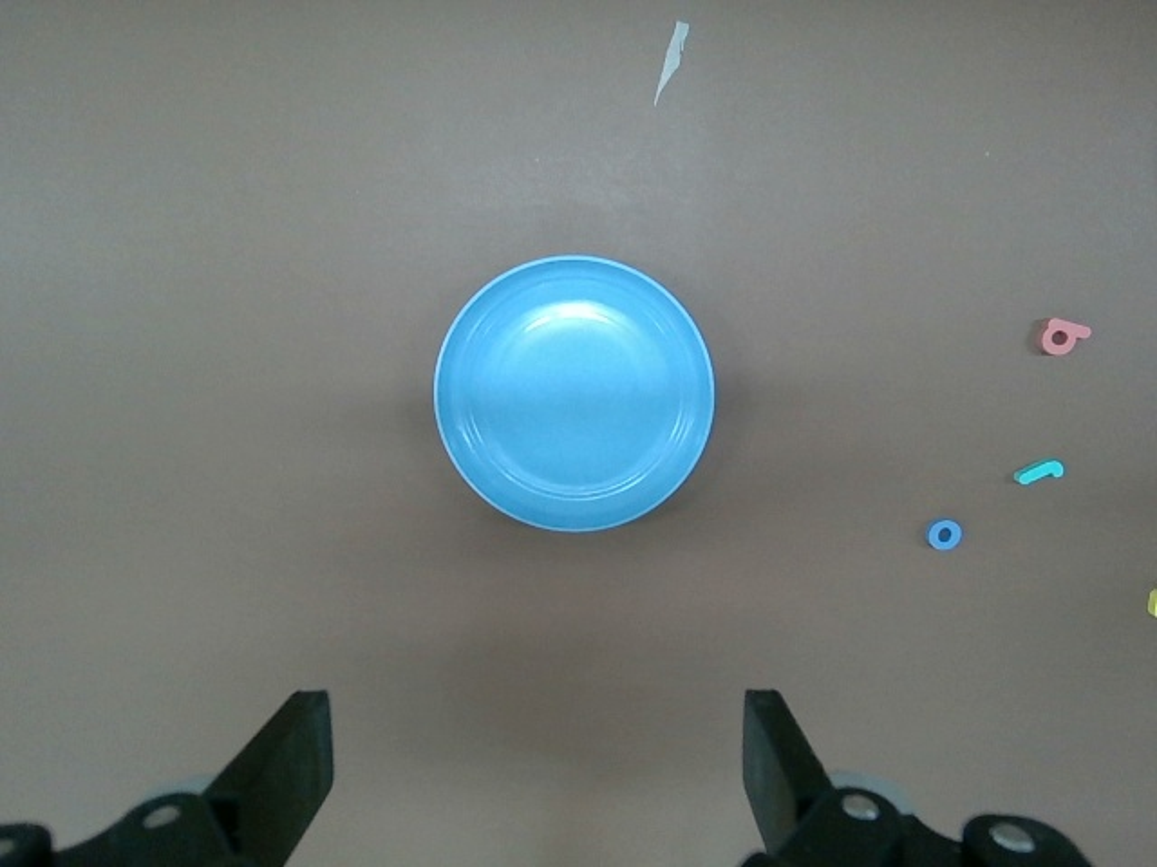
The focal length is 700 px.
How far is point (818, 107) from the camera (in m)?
0.476
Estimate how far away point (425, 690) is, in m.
0.576
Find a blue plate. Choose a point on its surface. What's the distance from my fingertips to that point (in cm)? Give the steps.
Where the fingertips would meet: at (540, 706), depth ≈ 16.4 cm
Blue plate: at (573, 396), depth ≈ 51.5 cm
Ahead = object depth − fingertip depth = 51.5 − 16.4 = 35.1 cm
Right of the fingertips ≈ 0.3 cm
Down from the fingertips ≈ -9.5 cm
Distance = √(ahead² + right² + down²) = √(35.1² + 0.3² + (-9.5)²) = 36.4 cm
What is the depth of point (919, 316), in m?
0.505
